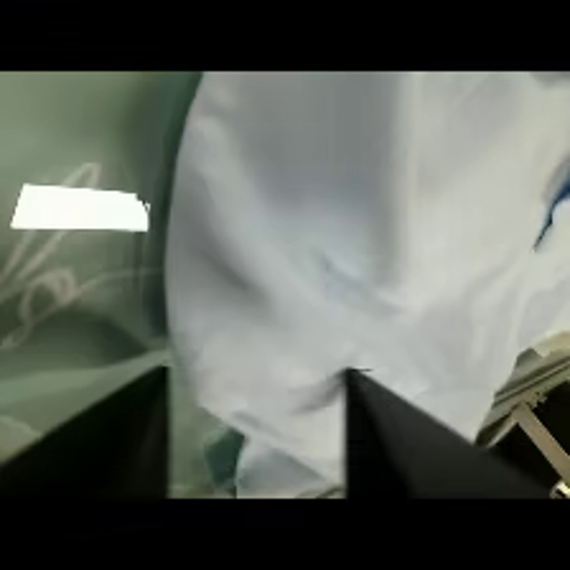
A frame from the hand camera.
The camera sees the spot at [136, 225] at a depth of 6 inches.
In this image, the depth of the spot at [85, 286] is roughly 6 inches.
Taking depth into account, the spot at [64, 319] and the spot at [136, 225] are 1 inch apart.
